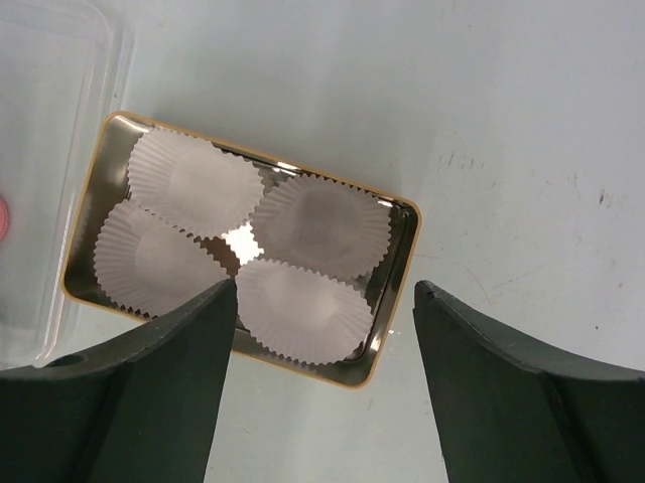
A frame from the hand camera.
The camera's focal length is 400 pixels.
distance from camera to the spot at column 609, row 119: 25.9 centimeters
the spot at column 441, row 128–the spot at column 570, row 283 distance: 13.8 centimeters
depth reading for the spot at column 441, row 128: 26.3 centimeters
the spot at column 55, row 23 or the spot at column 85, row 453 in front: the spot at column 85, row 453
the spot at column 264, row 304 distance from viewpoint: 24.9 centimeters
